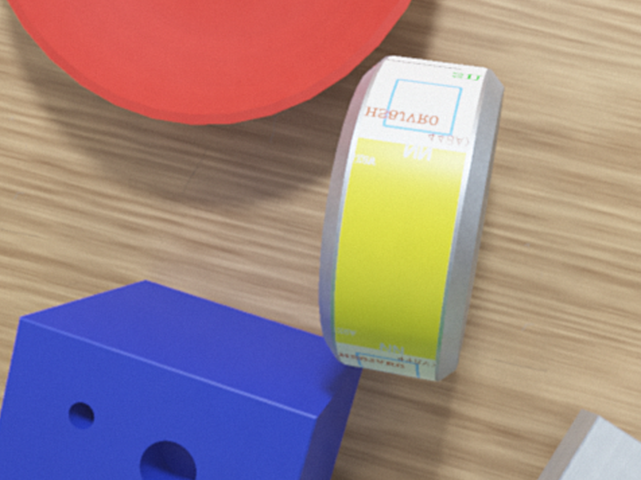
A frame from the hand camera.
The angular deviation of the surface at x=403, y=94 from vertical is 43°.
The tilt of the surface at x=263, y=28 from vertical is 70°.
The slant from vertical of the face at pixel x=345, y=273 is 73°.
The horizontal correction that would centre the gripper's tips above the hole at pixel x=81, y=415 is 97mm.
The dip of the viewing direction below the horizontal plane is 75°.
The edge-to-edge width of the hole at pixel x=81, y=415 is 8mm.
